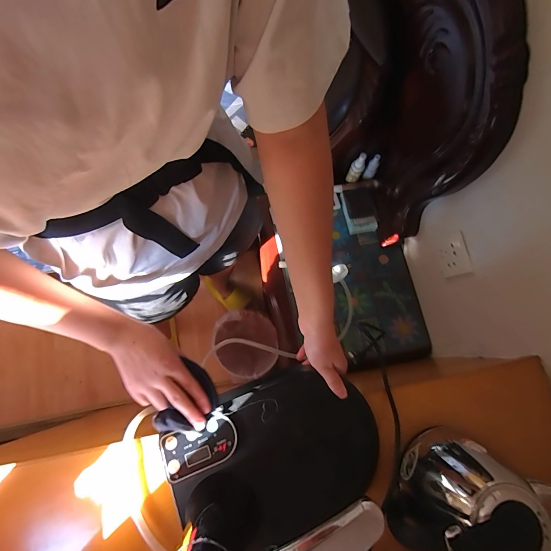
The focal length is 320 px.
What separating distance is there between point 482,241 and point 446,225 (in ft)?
0.295

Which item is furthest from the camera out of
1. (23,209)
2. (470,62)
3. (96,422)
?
(96,422)

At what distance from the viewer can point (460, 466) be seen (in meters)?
0.400

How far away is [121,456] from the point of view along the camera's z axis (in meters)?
0.445

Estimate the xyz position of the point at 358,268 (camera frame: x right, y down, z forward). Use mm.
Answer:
(221, -20, 857)

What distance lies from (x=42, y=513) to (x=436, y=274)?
0.808 m

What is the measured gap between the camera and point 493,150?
1.600 feet

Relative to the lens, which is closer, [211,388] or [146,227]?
[146,227]

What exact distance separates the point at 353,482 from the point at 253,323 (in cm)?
74.4

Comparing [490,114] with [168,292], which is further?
[168,292]

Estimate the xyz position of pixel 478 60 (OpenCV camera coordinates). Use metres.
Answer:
(0.294, -0.312, 0.460)

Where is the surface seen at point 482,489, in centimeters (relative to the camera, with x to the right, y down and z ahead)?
(23.0, 23.8, 36.0)

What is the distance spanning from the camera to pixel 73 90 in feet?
0.658

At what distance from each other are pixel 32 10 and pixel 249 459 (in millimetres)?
497

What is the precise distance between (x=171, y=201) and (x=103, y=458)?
1.208 ft

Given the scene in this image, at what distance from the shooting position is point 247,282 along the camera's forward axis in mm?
1385

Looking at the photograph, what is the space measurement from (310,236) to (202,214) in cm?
15.2

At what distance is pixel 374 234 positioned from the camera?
0.858 meters

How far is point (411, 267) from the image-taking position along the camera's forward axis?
83.6 cm

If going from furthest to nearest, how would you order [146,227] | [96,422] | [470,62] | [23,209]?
[96,422]
[470,62]
[146,227]
[23,209]

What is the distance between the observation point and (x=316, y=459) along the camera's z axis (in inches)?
17.39

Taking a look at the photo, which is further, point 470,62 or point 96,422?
point 96,422

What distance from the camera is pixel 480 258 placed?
59.0cm
